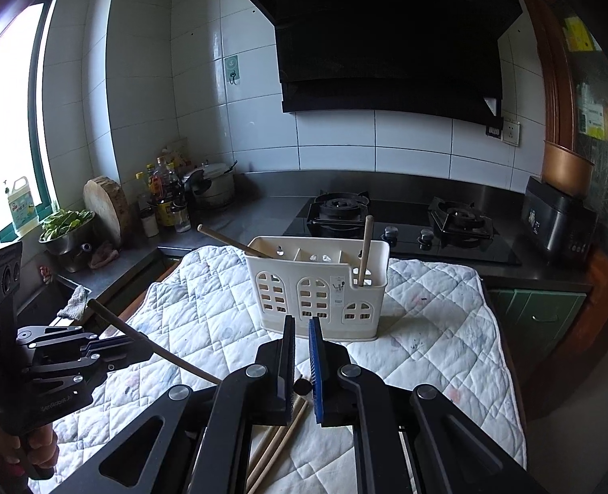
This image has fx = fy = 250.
1. I'm trying to figure out if the surface at [495, 257] or the surface at [408, 104] is closer to the camera. Which?
The surface at [495, 257]
2. From the camera's point of view, is the surface at [369, 74] or the surface at [434, 174] farther away?
The surface at [434, 174]
3. How far from the camera would you say the surface at [94, 264] is? Roughly is fine. Don't use digits.
Sixty-six centimetres
4. Estimate depth: the surface at [364, 74]. Roughly is fine. Don't use digits.
Seventy-three centimetres
5. What depth does the camera see the surface at [257, 211] at? Roughly is fine. Don't use digits.
Ninety-six centimetres
